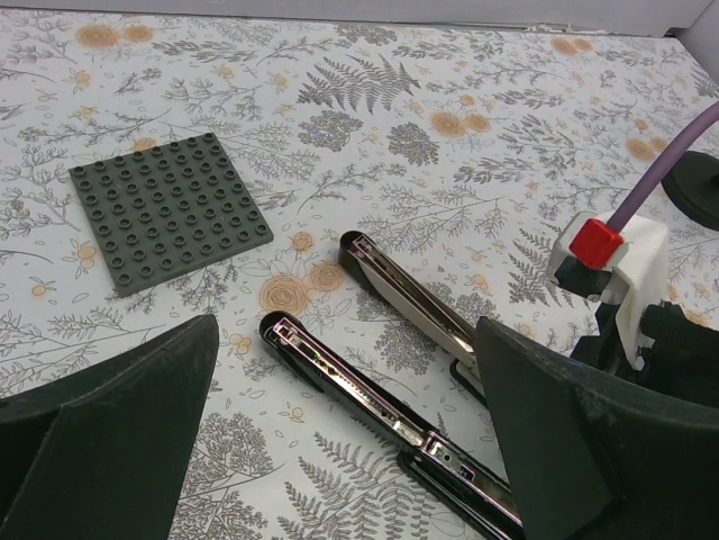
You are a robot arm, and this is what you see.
Input: What would you say the width of the dark grey studded plastic brick is? Roughly is fine.
Output: About 124 millimeters.
Input: What's the distance to the dark grey studded plastic brick from the camera position? Roughly is fine.
Output: About 365 millimeters.
